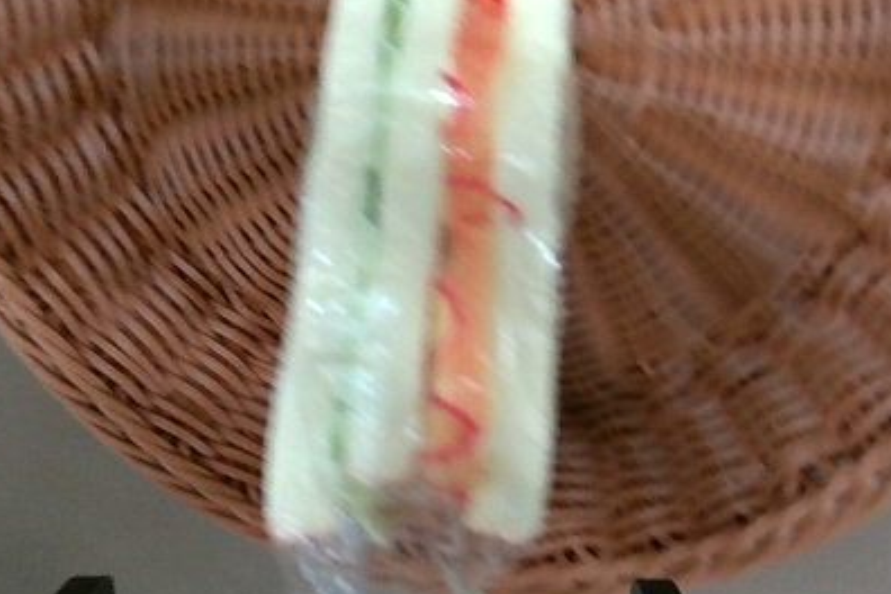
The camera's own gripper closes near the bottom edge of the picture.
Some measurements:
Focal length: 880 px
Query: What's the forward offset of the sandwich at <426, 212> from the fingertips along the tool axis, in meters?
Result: 0.012
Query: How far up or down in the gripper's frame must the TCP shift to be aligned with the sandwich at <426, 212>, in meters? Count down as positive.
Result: -0.070
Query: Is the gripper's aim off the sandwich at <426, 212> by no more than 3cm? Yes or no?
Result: no
